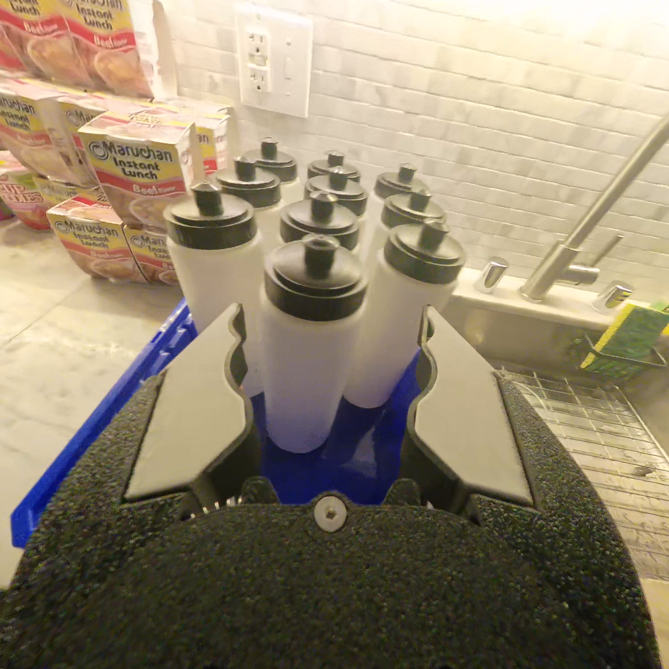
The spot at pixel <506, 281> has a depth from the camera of 632 mm.
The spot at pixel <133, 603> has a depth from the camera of 41 mm.
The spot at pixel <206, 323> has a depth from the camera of 252 mm.
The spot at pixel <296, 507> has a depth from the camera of 53 mm.
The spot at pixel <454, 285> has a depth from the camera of 230 mm.
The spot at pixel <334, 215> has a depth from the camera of 228 mm.
